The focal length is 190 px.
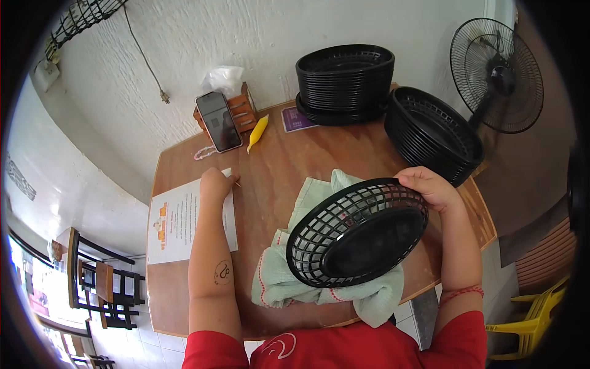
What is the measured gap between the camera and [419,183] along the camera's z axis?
0.744 ft

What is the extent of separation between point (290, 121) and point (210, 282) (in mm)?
427

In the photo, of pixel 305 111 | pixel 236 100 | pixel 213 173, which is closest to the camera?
pixel 213 173

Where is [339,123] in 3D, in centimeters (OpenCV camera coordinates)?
(11.7, -16.6, 45.7)

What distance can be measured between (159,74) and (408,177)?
602 millimetres

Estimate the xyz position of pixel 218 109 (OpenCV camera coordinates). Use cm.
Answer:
(-18.8, -19.5, 41.2)

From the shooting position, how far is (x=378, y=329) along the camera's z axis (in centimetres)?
20.3

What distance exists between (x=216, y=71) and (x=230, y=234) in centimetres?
37.7

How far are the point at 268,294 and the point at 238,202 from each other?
0.703 feet

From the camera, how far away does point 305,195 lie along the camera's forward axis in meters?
0.378

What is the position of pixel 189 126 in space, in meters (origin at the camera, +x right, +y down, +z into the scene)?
(-0.343, -0.198, 0.524)

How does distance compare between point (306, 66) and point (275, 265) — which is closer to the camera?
point (275, 265)

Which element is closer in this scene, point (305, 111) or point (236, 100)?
point (236, 100)

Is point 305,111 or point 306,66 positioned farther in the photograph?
point 305,111

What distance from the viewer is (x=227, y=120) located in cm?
42.8

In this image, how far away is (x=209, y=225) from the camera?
304mm

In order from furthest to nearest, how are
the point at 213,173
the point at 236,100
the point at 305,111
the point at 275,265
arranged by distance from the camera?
1. the point at 305,111
2. the point at 236,100
3. the point at 213,173
4. the point at 275,265

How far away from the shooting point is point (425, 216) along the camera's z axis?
8.59 inches

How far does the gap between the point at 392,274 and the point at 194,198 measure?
1.502 ft

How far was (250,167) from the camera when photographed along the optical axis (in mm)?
444

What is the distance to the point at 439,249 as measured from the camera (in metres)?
0.278

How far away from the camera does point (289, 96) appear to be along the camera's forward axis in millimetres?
535

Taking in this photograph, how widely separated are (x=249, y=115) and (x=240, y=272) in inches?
14.93
